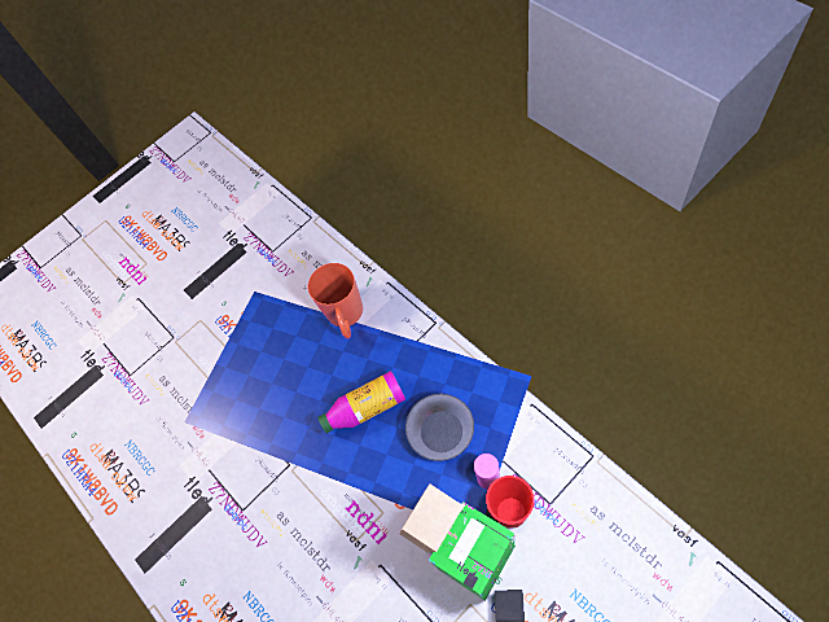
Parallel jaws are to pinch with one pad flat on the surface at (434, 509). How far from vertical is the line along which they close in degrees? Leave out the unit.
12
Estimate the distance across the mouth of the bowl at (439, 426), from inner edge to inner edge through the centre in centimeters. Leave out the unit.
10
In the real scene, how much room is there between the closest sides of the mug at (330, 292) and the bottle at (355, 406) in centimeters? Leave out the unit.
8
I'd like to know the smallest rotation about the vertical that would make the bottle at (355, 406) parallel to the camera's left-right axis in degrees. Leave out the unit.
27
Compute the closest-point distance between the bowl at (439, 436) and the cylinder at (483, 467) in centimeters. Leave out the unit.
3
